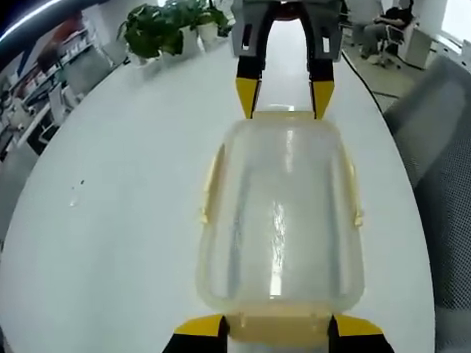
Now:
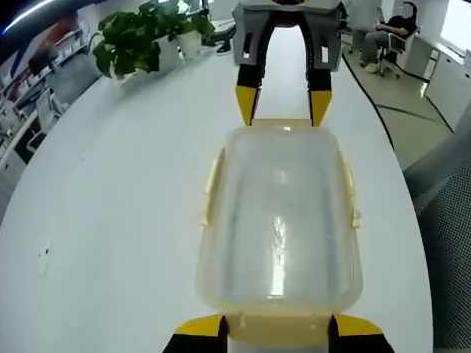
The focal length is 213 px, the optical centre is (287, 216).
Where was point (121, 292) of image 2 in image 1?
[157, 186]
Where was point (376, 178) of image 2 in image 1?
[358, 113]
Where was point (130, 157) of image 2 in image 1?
[167, 108]
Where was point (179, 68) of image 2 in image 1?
[198, 54]
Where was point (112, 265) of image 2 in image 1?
[151, 171]
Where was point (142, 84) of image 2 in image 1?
[166, 66]
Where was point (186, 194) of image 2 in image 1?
[217, 122]
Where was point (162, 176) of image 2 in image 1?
[197, 114]
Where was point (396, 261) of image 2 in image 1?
[376, 159]
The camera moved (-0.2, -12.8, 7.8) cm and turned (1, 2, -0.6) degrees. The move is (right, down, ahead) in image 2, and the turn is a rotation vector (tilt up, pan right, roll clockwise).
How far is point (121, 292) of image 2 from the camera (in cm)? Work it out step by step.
Match in image 1: (157, 186)
Lens distortion: too large to triangulate
Depth by eye: about 17.8 cm
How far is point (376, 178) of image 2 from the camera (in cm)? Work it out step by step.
Match in image 1: (358, 113)
Lens distortion: too large to triangulate
Depth by eye: about 26.8 cm
